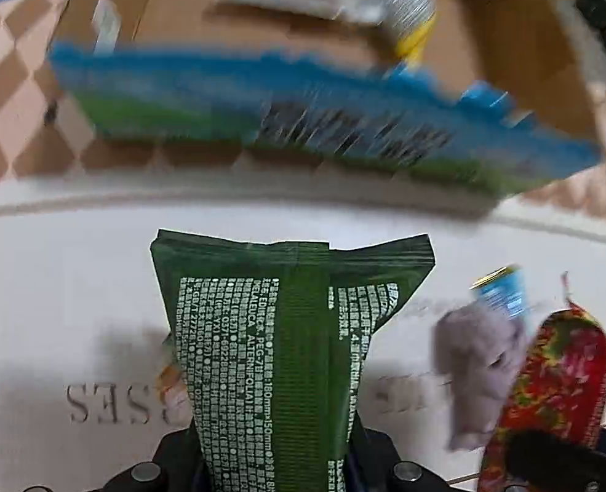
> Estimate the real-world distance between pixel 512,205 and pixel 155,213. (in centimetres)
27.5 centimetres.
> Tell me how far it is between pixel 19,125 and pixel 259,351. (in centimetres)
25.9 centimetres.
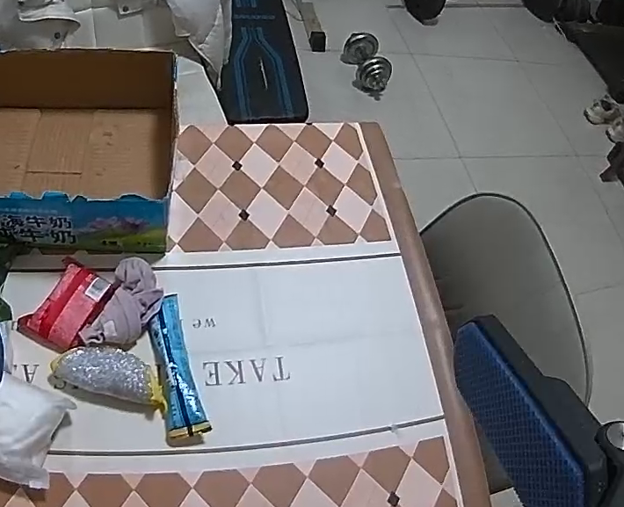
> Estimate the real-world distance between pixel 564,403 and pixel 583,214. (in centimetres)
194.4 centimetres.
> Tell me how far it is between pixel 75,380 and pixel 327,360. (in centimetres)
27.2 centimetres.
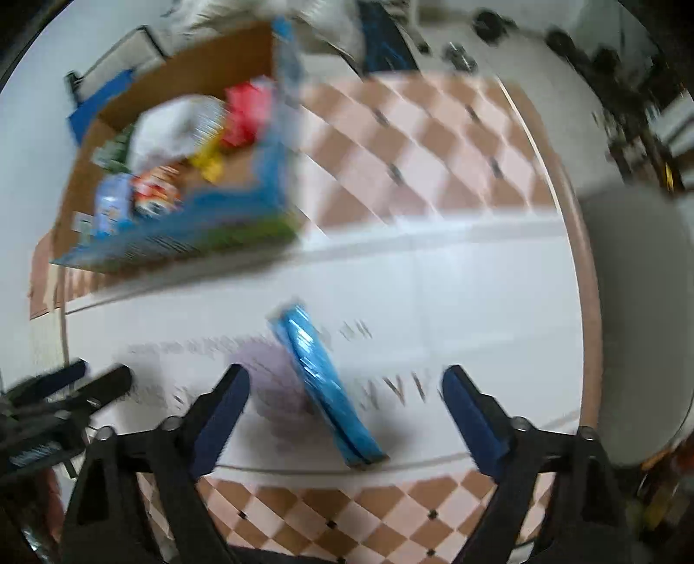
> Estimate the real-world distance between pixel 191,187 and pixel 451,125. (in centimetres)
31.5 centimetres.
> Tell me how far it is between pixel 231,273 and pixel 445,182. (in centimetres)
23.7 centimetres.
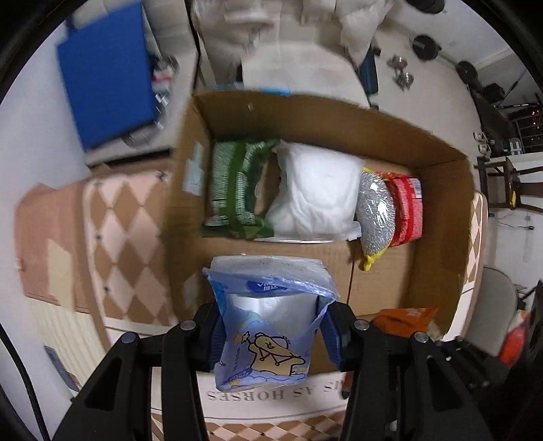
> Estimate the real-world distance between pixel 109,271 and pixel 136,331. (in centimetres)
10.0 centimetres.
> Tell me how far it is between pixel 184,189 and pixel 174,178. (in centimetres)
2.1 centimetres.
